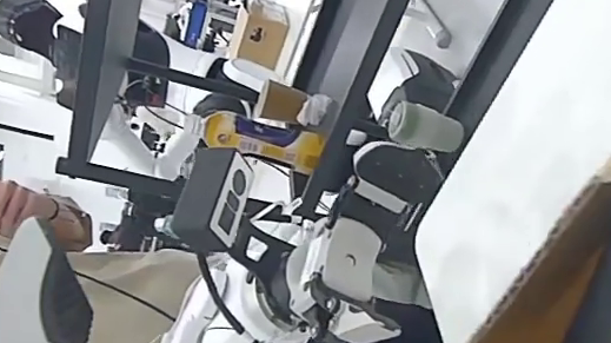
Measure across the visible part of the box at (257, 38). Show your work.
Physical size: about 18.4 cm
Opposite edges: (250, 61), (269, 4)
Size in the image = sqrt((269 - 250)^2 + (61 - 4)^2) = 60 px
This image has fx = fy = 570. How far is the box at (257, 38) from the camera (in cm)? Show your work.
Distance = focal length * physical size / size in the image = 570 * 18.4 / 60 = 174.8 cm
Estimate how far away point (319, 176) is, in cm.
79.4
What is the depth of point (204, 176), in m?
0.37
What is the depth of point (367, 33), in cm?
73.2
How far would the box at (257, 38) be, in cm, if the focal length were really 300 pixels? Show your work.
Distance = focal length * physical size / size in the image = 300 * 18.4 / 60 = 92.0 cm
